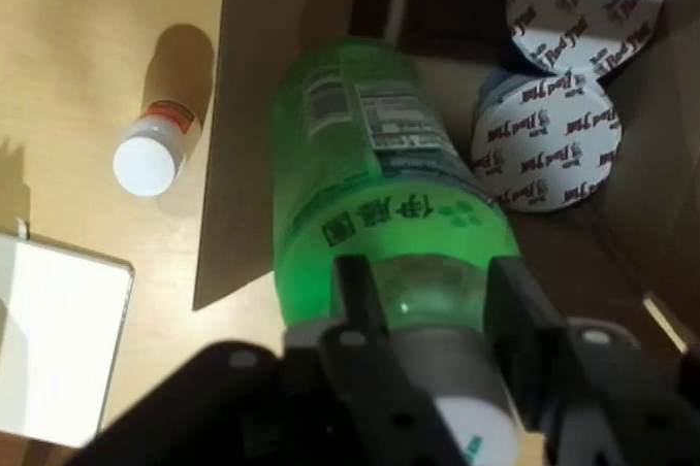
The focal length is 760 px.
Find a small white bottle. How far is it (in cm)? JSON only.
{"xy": [154, 148], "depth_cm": 51.6}
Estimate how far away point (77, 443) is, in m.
0.735
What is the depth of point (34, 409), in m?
0.719
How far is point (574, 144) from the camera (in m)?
0.502
